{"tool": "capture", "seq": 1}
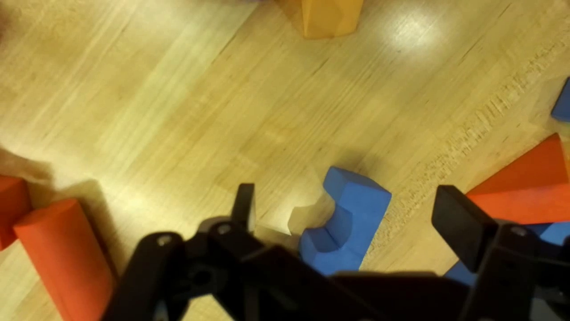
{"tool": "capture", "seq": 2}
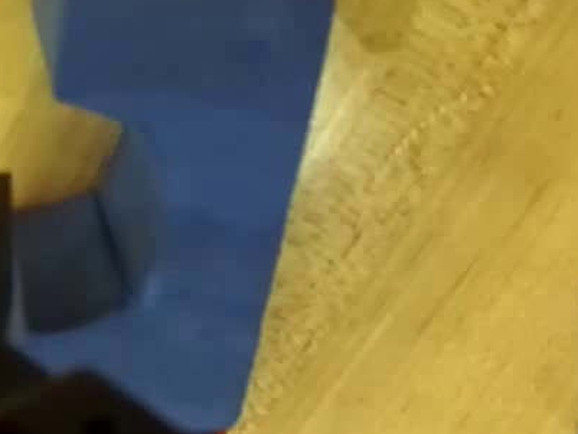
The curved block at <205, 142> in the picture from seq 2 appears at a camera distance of six inches.
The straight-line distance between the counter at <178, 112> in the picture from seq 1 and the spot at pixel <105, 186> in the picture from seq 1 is three inches.
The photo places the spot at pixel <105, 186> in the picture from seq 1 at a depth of nine inches.
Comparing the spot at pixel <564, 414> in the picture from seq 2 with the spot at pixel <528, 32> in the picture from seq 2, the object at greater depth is the spot at pixel <564, 414> in the picture from seq 2.
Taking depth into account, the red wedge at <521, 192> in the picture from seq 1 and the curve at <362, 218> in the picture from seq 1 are five inches apart.
